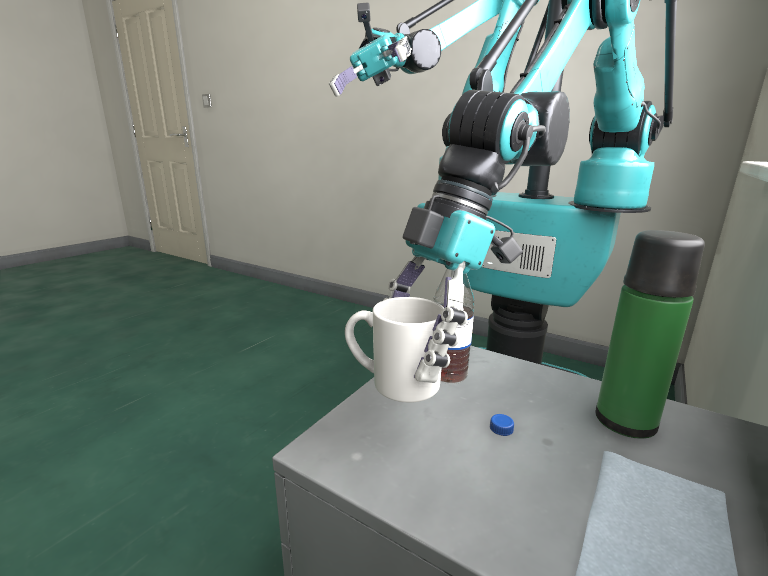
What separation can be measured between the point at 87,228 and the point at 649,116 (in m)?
4.341

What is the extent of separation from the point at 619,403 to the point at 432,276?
176.2cm

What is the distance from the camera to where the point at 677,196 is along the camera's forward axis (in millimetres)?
1592

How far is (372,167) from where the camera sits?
230.5 centimetres

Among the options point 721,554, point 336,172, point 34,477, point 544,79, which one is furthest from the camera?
point 336,172

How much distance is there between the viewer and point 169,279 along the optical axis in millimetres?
3064

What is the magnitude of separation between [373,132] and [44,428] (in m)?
1.935

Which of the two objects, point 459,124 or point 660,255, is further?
point 660,255

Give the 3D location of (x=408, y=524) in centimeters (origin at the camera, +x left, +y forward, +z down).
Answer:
(-2.5, 41.5, 23.9)

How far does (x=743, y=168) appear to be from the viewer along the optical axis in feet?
3.409

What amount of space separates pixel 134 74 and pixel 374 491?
3973 mm

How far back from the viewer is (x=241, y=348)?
2043mm

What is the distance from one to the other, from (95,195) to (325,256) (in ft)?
8.378

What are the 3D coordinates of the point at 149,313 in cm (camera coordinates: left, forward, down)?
(139.8, 245.1, 15.2)

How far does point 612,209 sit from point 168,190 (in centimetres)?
351.4

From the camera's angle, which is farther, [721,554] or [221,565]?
[221,565]

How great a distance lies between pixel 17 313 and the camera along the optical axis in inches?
95.80

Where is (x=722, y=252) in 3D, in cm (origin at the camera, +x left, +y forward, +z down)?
(-118.4, 143.8, -12.4)

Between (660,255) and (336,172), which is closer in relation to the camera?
(660,255)

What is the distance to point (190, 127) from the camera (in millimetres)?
3052

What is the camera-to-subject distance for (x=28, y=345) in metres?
2.053

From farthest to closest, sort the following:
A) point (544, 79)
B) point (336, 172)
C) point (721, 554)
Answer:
point (336, 172) > point (544, 79) > point (721, 554)

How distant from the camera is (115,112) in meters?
3.569
